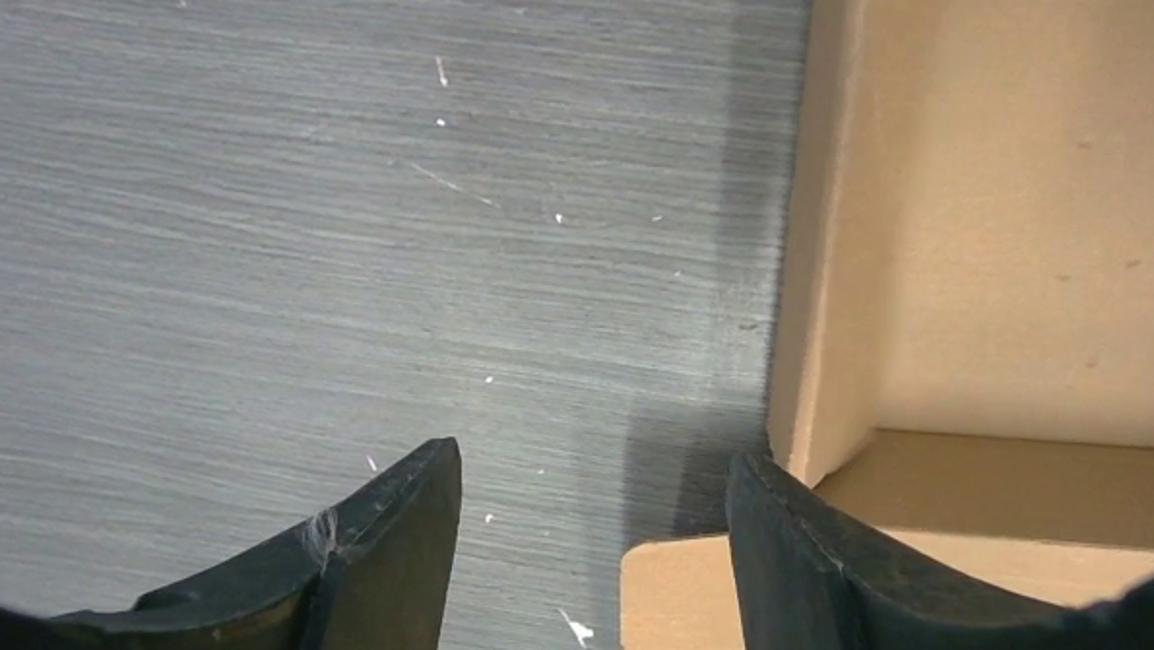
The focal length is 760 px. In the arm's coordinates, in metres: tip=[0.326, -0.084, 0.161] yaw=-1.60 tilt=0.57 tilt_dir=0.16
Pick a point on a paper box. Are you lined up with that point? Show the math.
Paper box: at (993, 369)
Going straight down, the gripper lands at: (638, 286)
Gap right in the picture ≈ 0.133 m
Gap up in the picture ≈ -0.025 m
Picture right, in the arm's axes = (cos(yaw), sin(yaw)) = (cos(-1.60), sin(-1.60)) = (-0.029, -1.000)
Picture up, in the arm's axes = (-sin(yaw), cos(yaw)) = (1.000, -0.029)
Move = gap right * picture right + gap up * picture up = 0.133 * (-0.029, -1.000) + (-0.025) * (1.000, -0.029) = (-0.029, -0.132) m
Goal = tip + move = (0.326, -0.084) + (-0.029, -0.132) = (0.297, -0.216) m
Length of the move = sqrt((-0.029)^2 + (-0.132)^2) = 0.135 m
Lined up (within 0.02 m)? 0.135 >= 0.02, so no
